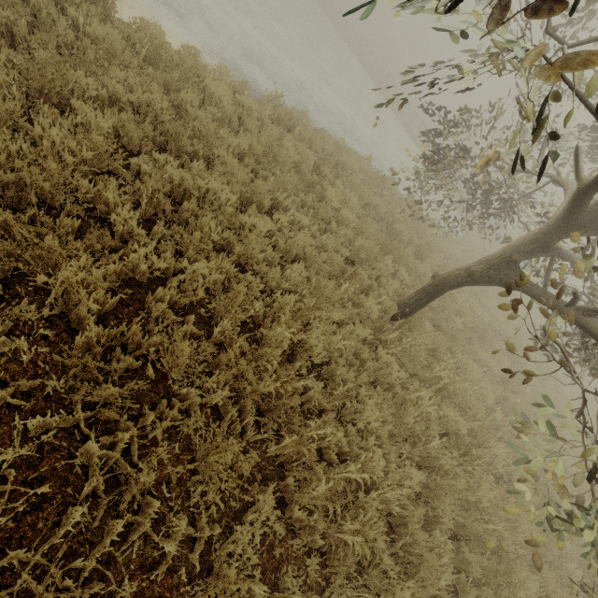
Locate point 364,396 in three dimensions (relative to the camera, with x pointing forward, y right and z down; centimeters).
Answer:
(437, 96, 143)

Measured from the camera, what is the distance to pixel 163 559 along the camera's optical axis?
2535 mm

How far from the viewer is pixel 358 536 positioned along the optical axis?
3.08 m

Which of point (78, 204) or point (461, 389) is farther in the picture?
point (461, 389)

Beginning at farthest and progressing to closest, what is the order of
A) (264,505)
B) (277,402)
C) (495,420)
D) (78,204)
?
(495,420) > (78,204) > (277,402) > (264,505)

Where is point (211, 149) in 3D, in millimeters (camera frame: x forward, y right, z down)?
(5613, -1640, -2798)

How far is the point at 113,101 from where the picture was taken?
486 cm

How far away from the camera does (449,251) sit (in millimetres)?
12320

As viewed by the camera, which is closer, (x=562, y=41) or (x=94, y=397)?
(x=94, y=397)

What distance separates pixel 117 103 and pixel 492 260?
21.9ft

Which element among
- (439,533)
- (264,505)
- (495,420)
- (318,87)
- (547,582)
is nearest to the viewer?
(264,505)

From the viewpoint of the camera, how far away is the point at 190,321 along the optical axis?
3729 mm

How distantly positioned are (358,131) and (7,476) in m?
18.1

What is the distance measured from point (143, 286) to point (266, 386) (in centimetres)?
198

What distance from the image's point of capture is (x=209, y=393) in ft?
10.9

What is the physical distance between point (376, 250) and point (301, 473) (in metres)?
5.07

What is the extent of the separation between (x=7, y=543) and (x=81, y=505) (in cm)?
43

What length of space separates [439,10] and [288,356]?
3932 mm

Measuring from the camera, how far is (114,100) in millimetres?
4855

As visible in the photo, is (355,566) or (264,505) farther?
(355,566)

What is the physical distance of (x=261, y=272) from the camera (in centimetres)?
471

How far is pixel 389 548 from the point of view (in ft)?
12.5

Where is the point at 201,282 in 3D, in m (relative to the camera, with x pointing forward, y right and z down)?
(3.70, -1.21, -0.20)
